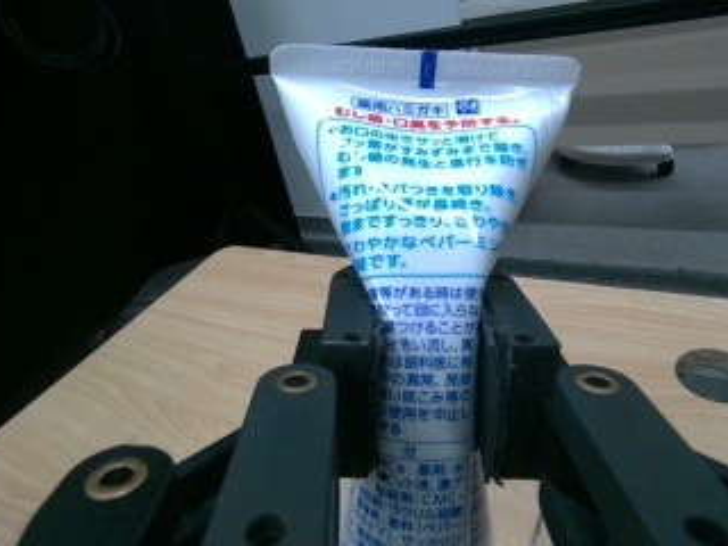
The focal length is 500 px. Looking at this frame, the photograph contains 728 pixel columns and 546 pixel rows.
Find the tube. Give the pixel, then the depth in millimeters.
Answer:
(424, 205), 92 millimeters

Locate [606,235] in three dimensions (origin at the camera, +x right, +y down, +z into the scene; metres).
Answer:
(0.712, -0.110, 1.429)

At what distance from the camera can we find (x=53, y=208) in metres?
0.852

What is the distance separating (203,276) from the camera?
0.596 meters

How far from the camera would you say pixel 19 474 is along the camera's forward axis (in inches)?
15.76

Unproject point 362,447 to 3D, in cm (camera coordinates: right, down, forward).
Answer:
(0.0, 2.9, 8.2)

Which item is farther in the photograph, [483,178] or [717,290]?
[717,290]

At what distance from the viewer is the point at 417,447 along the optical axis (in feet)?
0.290

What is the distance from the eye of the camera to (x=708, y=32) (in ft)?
3.293

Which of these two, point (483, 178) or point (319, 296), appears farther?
point (319, 296)

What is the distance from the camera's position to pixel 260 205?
4.647 feet

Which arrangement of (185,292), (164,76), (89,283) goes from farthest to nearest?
(164,76) > (89,283) > (185,292)

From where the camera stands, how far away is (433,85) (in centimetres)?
10.3

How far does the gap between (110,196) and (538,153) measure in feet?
3.330

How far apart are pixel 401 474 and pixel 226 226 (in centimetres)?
126.5

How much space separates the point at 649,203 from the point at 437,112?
5.488 ft

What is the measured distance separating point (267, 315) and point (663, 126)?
1105mm

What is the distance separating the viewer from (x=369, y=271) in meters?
0.092
